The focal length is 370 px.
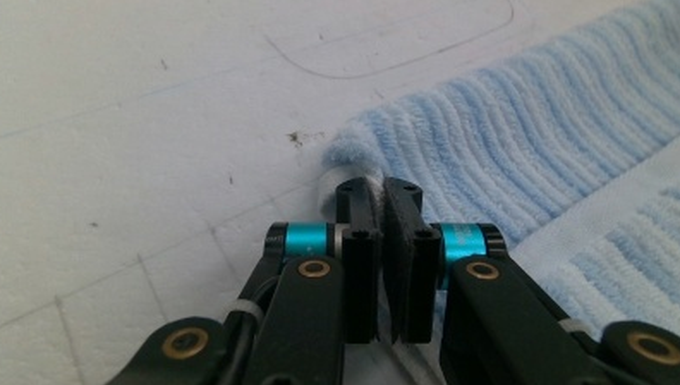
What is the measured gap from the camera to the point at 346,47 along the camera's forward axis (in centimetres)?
16.0

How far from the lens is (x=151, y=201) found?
0.347 ft

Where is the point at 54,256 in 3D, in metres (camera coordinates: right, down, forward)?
(-0.073, 0.016, 0.093)

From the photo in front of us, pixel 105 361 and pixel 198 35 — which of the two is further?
pixel 198 35

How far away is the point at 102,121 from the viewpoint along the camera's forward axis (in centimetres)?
11.7

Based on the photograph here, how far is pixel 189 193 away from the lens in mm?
110

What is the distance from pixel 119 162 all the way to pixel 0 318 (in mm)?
48

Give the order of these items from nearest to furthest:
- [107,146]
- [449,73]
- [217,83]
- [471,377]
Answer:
[471,377] < [107,146] < [217,83] < [449,73]

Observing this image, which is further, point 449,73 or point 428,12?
point 428,12

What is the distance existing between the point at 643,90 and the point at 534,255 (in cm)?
14.4

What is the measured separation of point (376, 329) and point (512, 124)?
0.100m

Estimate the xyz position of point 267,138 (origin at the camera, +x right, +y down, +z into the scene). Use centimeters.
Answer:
(-2.5, -1.8, 12.6)

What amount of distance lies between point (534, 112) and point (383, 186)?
0.090 m

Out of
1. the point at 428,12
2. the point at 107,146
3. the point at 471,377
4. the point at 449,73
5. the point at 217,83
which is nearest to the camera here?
the point at 471,377

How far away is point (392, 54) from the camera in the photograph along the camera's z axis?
163mm

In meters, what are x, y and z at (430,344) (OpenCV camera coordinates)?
(0.020, 0.034, 0.084)

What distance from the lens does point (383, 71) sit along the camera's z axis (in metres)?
0.156

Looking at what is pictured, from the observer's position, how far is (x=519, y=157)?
0.133 meters

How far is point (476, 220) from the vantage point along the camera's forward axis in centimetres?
10.5

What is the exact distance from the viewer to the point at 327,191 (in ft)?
0.344

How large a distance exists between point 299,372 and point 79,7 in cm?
16.5

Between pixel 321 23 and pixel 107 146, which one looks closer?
pixel 107 146
